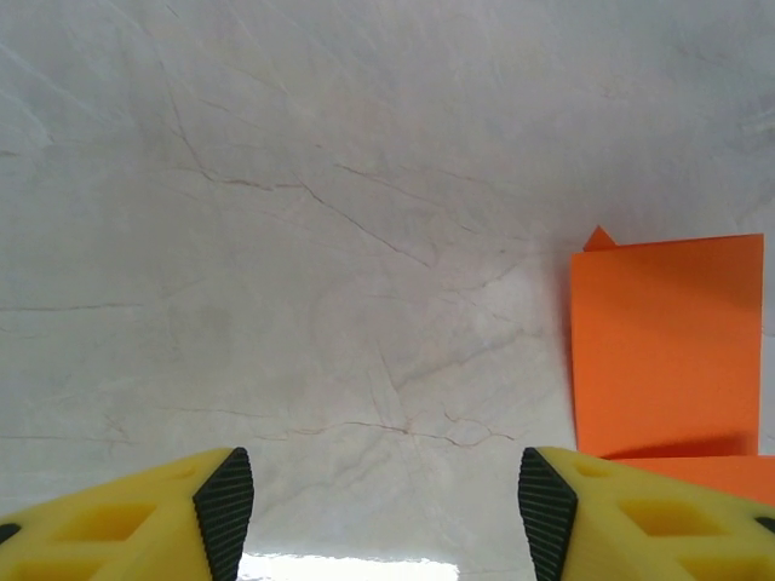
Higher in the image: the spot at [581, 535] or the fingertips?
In the image, the fingertips appear higher than the spot at [581, 535].

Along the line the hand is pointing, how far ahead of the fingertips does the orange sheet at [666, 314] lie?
4.8 in ahead.

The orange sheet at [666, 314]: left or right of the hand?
Easy: right.

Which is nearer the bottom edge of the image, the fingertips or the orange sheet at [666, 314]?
The fingertips are nearer the bottom of the image than the orange sheet at [666, 314].

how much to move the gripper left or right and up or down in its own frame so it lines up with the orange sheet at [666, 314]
It's 5.2 in to the right and 1.3 in down.

